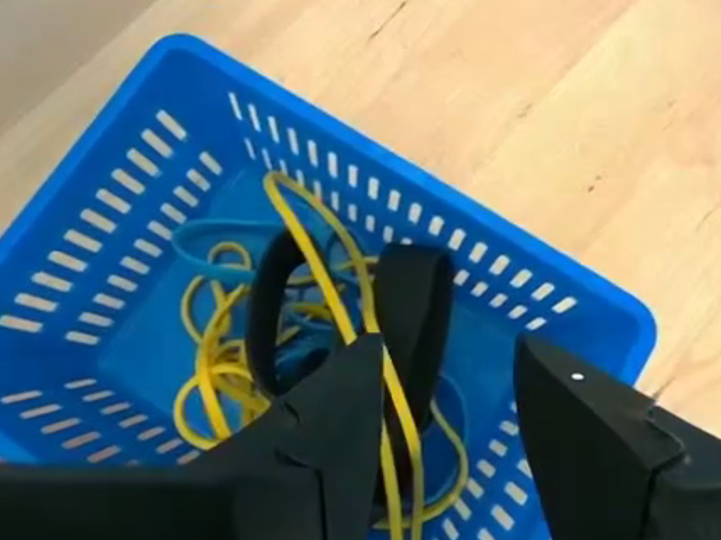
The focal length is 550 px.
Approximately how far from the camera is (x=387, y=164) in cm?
14.1

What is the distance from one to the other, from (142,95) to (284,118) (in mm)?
39

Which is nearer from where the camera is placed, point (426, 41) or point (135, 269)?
point (135, 269)

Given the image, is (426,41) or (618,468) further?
(426,41)

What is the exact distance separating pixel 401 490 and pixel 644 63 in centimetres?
18.1

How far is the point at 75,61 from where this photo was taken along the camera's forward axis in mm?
217

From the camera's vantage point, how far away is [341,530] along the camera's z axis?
0.220 feet

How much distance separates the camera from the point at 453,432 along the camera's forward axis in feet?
0.56

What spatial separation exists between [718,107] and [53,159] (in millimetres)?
252

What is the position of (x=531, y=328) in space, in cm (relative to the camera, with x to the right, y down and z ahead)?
(5.6, 1.9, 17.5)

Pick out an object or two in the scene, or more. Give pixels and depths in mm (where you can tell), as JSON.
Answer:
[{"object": "dark band", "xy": [417, 316]}, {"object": "blue basket", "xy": [561, 299], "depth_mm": 146}]

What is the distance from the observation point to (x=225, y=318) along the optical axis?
18.3cm

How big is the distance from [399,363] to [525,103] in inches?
4.59

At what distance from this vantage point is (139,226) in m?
0.18

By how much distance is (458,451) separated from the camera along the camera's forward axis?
0.17 meters

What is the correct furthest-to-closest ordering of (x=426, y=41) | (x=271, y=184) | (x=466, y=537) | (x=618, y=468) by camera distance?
1. (x=426, y=41)
2. (x=271, y=184)
3. (x=466, y=537)
4. (x=618, y=468)

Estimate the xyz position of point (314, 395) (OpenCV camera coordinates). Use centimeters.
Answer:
(-0.6, 1.7, 7.7)

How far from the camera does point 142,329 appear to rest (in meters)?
0.19
